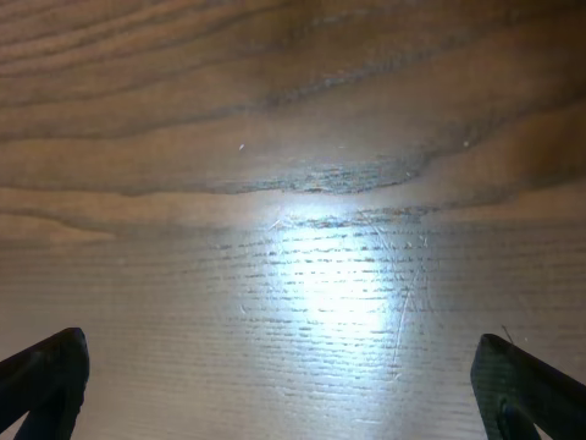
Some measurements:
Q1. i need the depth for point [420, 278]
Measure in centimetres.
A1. 15.2

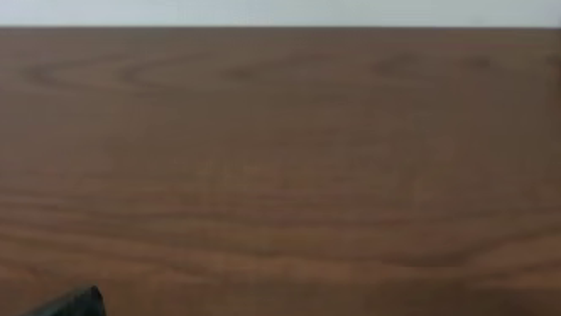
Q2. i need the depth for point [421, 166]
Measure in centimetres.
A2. 38.5

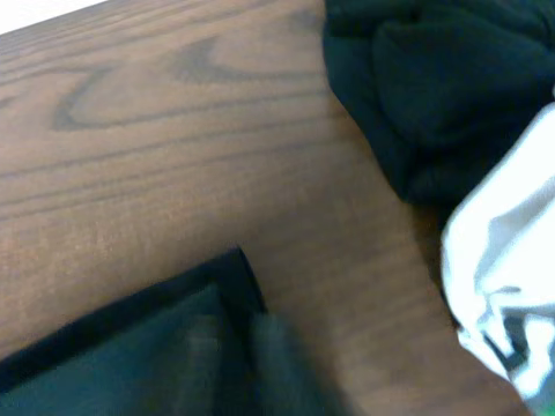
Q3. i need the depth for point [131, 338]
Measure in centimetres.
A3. 18.6

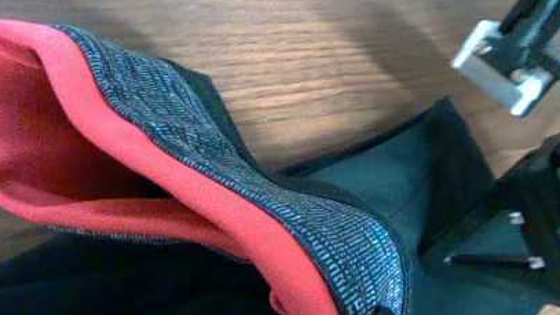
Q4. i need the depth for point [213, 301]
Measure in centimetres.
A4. 19.7

